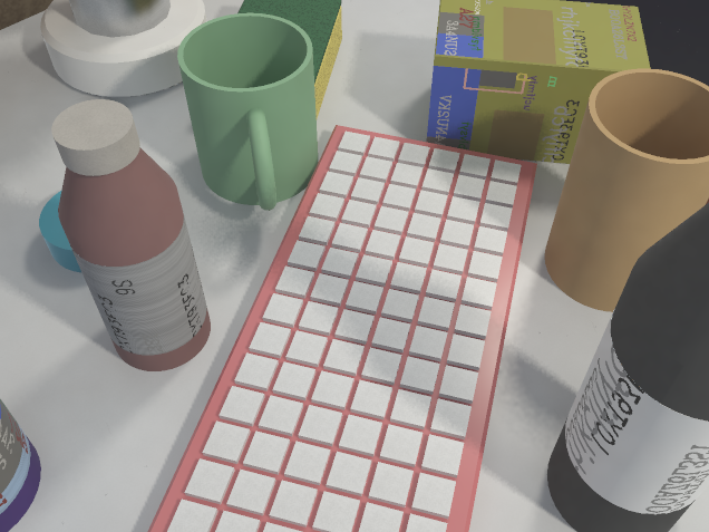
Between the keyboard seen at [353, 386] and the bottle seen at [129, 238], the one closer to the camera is the bottle.
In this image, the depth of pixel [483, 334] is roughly 37.9 cm.
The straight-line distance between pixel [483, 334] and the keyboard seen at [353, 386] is 7.0 cm.
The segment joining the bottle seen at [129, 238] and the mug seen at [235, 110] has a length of 12.0 cm.
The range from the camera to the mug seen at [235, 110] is 40.5 cm.
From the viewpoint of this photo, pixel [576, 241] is 38.7 cm away.
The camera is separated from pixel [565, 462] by 31.8 cm.
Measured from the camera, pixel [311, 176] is 47.0 cm away.
